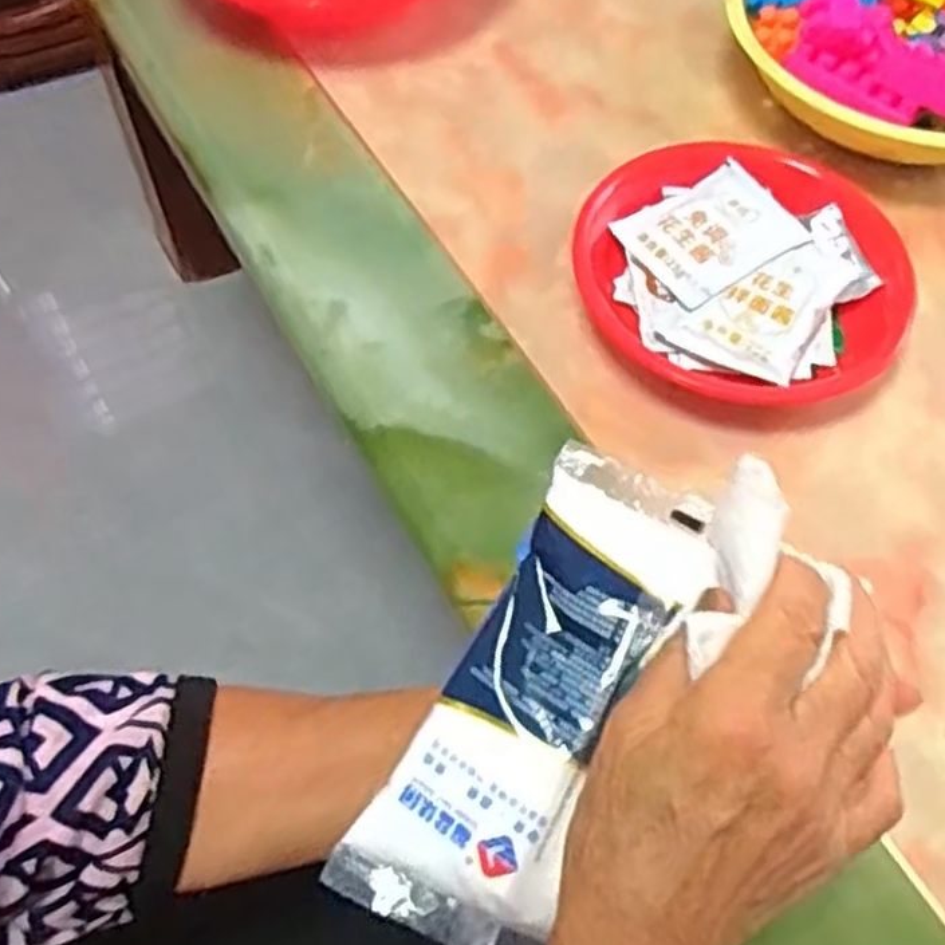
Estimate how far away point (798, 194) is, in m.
0.545
